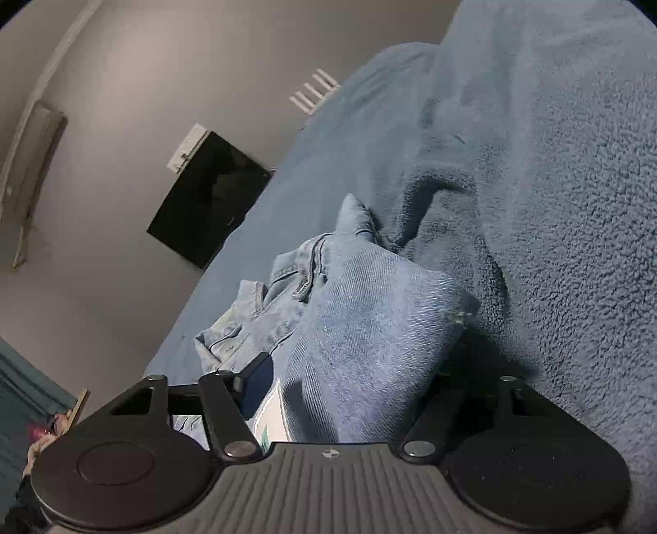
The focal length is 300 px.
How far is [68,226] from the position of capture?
5.738ft

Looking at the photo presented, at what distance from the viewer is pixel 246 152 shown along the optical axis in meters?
1.72

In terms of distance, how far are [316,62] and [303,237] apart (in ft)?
5.41

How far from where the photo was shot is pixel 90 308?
207.1 centimetres

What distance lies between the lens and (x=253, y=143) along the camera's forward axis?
1698mm

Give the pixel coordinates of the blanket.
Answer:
(575,206)

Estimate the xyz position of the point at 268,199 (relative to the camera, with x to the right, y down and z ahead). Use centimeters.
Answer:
(-17.9, -26.1, 87.0)

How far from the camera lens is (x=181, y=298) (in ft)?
6.90

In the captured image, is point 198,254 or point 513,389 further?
point 198,254

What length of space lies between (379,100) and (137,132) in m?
1.85

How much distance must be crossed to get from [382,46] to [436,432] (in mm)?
2099

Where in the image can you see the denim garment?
(370,308)

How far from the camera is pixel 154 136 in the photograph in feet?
5.23

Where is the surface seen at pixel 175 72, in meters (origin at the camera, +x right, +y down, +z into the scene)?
(-0.980, -1.375, 1.419)

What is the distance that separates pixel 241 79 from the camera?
1.50 metres

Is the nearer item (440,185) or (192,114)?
(440,185)

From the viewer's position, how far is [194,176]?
1643mm

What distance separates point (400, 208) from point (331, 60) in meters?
1.80

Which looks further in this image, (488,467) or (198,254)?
(198,254)
